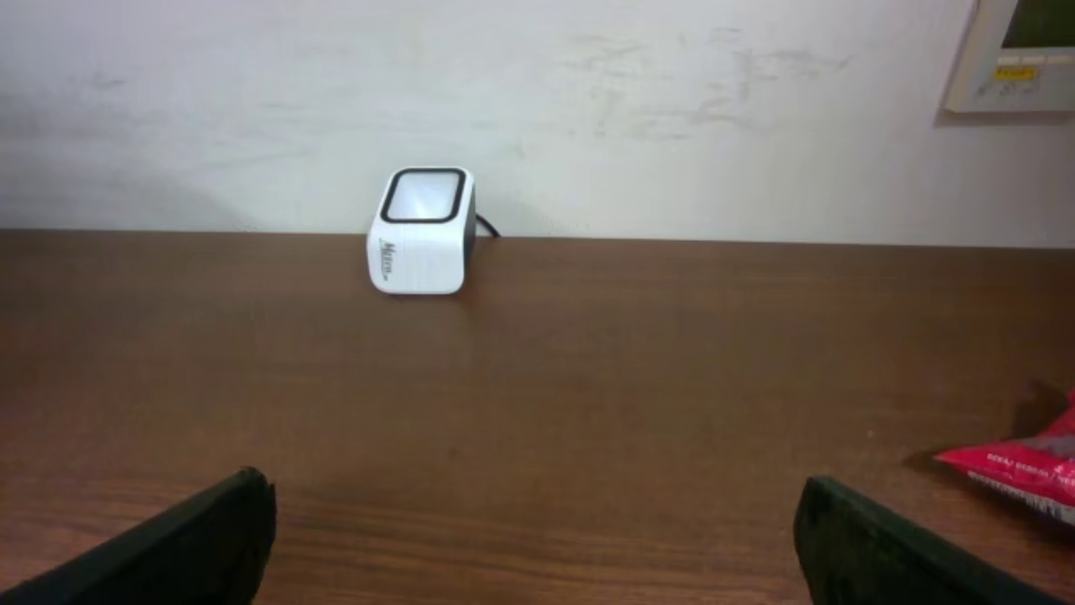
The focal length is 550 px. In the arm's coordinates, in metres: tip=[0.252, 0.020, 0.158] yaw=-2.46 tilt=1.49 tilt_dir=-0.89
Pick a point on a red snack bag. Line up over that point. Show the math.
Red snack bag: at (1025, 468)
Where the gripper would land: below the picture
Offset right in the picture ≈ 0.245 m
Offset up in the picture ≈ 0.134 m
Picture right, in the arm's axes = (cos(yaw), sin(yaw)) = (cos(-2.46), sin(-2.46)) = (-0.777, -0.630)
Picture up, in the arm's axes = (-sin(yaw), cos(yaw)) = (0.630, -0.777)
Move = offset right · picture right + offset up · picture up = 0.245 · (-0.777, -0.630) + 0.134 · (0.630, -0.777) = (-0.106, -0.258) m
New position = tip + move = (0.252, 0.020) + (-0.106, -0.258) = (0.146, -0.238) m
Length of the move = √((-0.106)² + (-0.258)²) = 0.279 m
Already lined up (within 0.02 m)? 0.279 ≥ 0.02, so no
